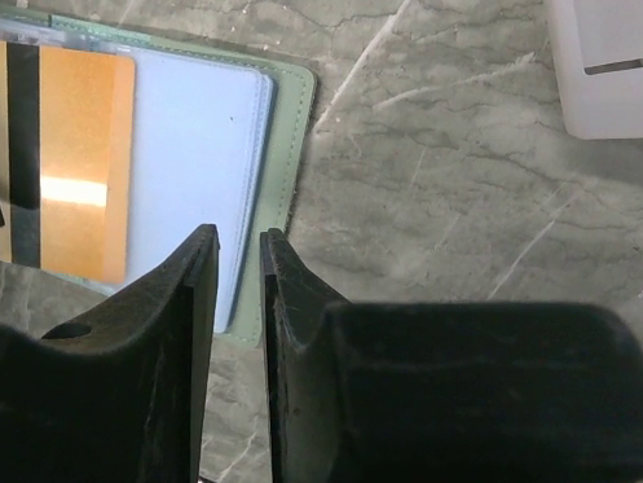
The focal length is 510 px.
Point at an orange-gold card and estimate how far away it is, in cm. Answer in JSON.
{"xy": [62, 101], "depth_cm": 17.9}
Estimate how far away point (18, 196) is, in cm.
19.2
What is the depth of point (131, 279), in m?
0.20
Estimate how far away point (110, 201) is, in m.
0.19
